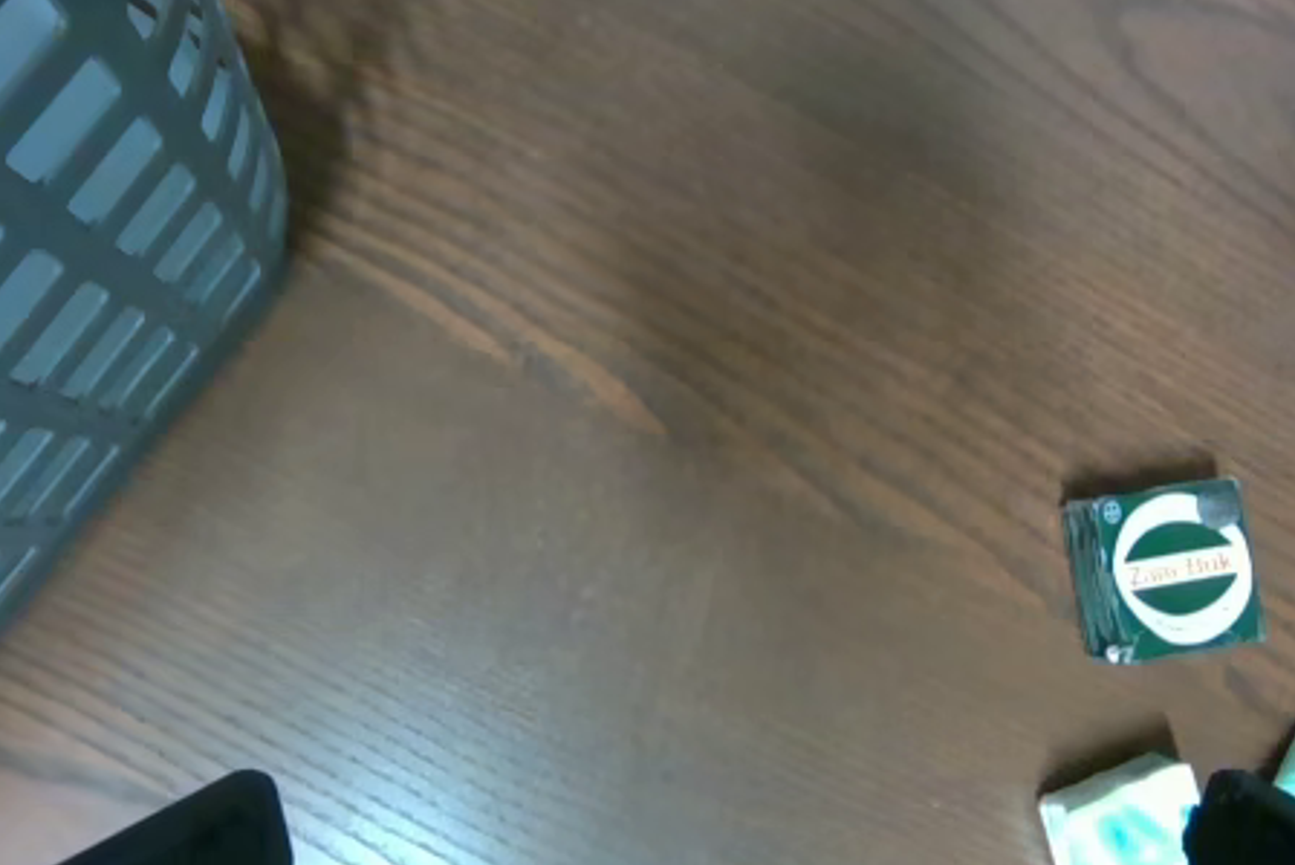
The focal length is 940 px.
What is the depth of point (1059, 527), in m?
0.37
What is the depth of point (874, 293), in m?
0.37
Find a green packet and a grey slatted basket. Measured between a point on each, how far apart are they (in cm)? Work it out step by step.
Green packet: at (1163, 565), depth: about 34.4 cm
Grey slatted basket: at (44, 175), depth: about 18.3 cm
Gap in the image plane: about 30.8 cm
Depth gap = 34.4 - 18.3 = 16.1 cm
Straight-line distance = sqrt(gap in the image plane^2 + depth gap^2) = sqrt(30.8^2 + 16.1^2) = 34.8 cm
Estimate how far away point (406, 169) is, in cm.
34.2
